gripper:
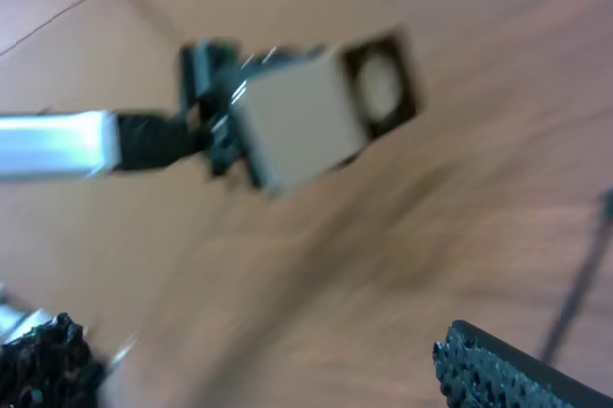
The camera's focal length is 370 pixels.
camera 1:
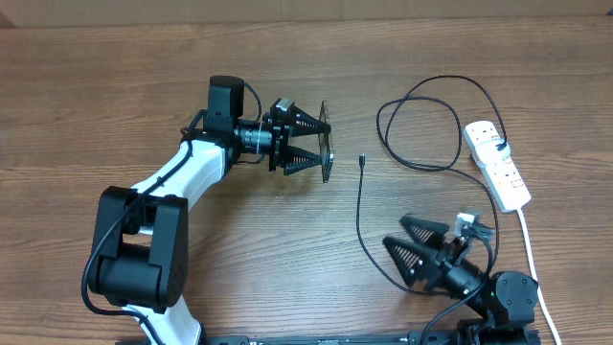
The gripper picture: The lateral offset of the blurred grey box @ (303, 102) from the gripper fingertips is 2.3 cm to the right.
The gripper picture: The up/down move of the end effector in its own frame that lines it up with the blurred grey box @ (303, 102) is 3.1 cm up.
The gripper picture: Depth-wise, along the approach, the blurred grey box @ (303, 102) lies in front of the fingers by 17.2 cm.
